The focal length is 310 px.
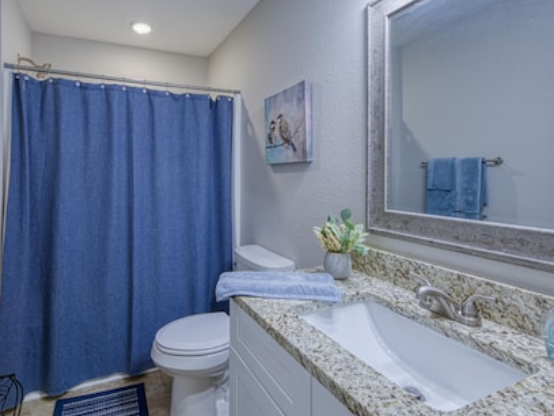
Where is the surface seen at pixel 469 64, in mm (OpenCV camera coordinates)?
(540, -423, 974)

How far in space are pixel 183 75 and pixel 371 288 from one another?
2.36m

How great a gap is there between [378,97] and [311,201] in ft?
1.88

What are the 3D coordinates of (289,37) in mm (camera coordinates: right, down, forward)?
(51, -923, 1632)

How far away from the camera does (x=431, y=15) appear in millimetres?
1040

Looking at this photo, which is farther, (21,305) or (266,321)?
(21,305)

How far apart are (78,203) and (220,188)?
91 cm

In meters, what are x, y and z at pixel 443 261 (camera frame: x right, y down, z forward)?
(0.48, 0.15, 1.05)

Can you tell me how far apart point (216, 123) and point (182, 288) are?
1147 millimetres

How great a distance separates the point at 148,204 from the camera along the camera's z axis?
73.7 inches

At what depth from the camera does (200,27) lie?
2.11 m

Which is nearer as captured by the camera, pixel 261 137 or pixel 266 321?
pixel 266 321

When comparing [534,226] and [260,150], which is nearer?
[534,226]

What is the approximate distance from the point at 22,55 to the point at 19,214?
1.13 m

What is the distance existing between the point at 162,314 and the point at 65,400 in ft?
2.16

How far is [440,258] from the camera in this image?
41.7 inches

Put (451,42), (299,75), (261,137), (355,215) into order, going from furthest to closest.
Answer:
(261,137) > (299,75) > (355,215) > (451,42)

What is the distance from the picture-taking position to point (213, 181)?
2.11 meters

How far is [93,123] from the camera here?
1.68m

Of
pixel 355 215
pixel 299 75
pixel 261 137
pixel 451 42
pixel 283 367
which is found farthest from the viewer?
pixel 261 137

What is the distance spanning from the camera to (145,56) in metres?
2.38

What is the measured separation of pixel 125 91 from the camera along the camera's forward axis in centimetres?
176

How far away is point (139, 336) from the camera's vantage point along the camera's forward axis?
1.85m
